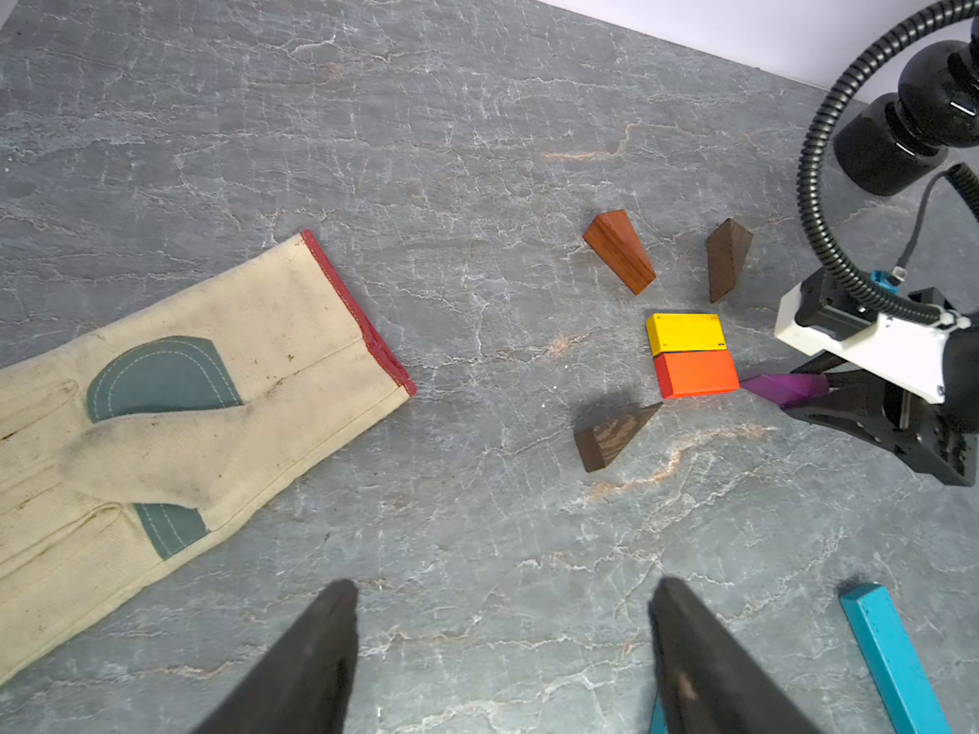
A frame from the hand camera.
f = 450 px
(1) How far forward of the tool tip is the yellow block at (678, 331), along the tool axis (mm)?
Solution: Roughly 252 mm
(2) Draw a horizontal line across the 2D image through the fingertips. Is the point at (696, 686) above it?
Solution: No
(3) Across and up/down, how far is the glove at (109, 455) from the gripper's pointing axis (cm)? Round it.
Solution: Left 19 cm / down 6 cm
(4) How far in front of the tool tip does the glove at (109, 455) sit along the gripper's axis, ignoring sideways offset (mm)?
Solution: Roughly 114 mm
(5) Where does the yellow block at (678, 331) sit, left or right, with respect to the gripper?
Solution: Right
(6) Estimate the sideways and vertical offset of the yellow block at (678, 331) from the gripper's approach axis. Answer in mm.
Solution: Right 141 mm / down 55 mm
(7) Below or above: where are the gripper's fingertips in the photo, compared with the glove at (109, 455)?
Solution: Below
